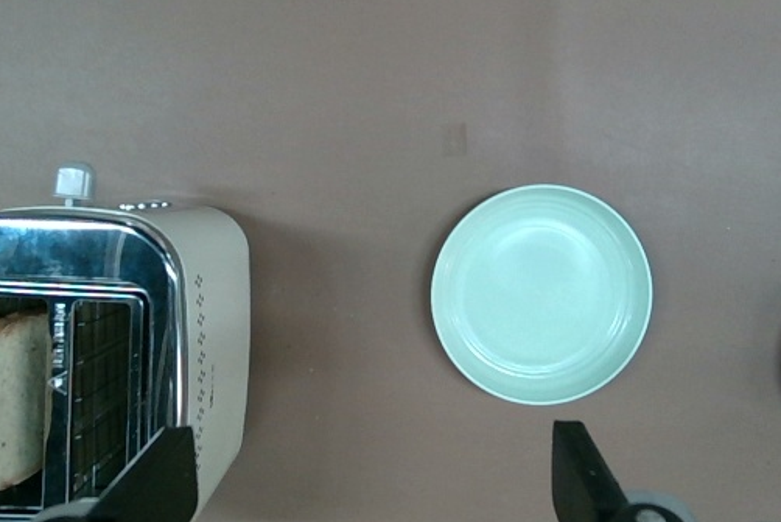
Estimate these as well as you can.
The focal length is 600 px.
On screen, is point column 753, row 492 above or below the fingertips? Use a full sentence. In the frame, point column 753, row 492 is below the fingertips.
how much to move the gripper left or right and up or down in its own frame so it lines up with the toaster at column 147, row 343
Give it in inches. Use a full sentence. In the tool frame, pointing the fingers straight at the toaster at column 147, row 343 calls for a shift of 6.2 inches left and 1.6 inches down.
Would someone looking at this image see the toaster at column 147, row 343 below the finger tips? No.
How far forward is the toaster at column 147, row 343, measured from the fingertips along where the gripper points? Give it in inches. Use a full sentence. The along-axis distance from the fingertips to the toaster at column 147, row 343 works out to 8.2 inches.
